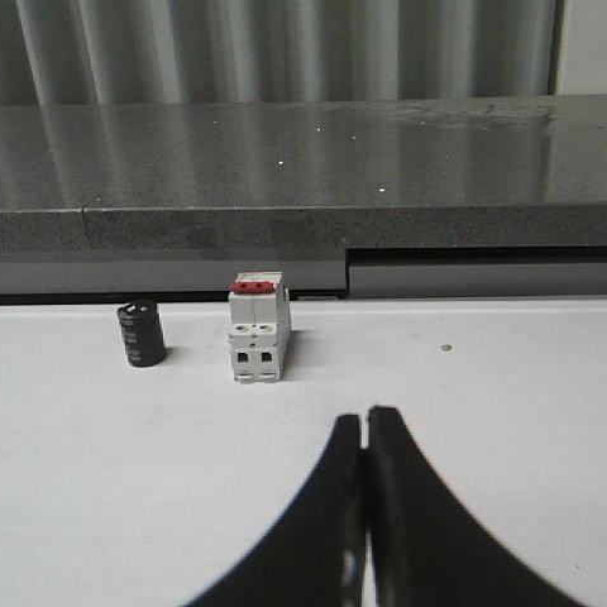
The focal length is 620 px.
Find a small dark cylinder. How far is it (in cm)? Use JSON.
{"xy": [139, 319], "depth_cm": 47.8}
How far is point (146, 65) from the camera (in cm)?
105.5
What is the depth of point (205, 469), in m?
0.39
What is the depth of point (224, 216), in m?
0.55
